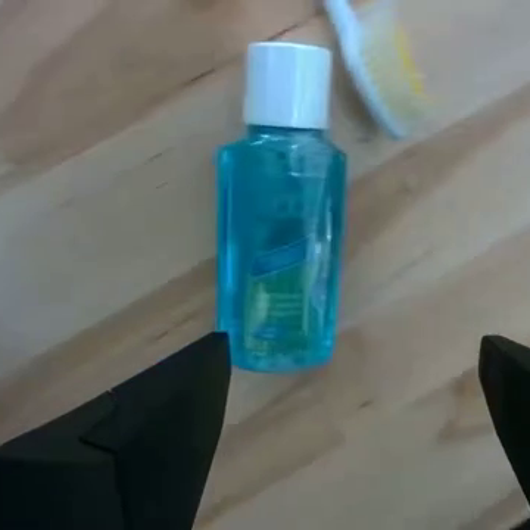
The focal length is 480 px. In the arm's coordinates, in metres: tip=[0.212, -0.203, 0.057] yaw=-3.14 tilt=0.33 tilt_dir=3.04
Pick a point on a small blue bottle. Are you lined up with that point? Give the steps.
Small blue bottle: at (277, 221)
Where the gripper would land: (315, 299)
Error right in the image: about -0.010 m
Error up in the image: about 0.024 m
Image right, in the arm's axes = (cos(yaw), sin(yaw)) = (cos(-3.14), sin(-3.14)) = (-1.000, -0.002)
Image up, in the arm's axes = (-sin(yaw), cos(yaw)) = (0.002, -1.000)
Move = error right * image right + error up * image up = -0.010 * (-1.000, -0.002) + 0.024 * (0.002, -1.000) = (0.010, -0.024) m
Target = tip + move = (0.212, -0.203) + (0.010, -0.024) = (0.222, -0.227) m
Length of the move = sqrt(0.010^2 + (-0.024)^2) = 0.026 m
Lined up (within 0.02 m)? 0.026 >= 0.02, so no
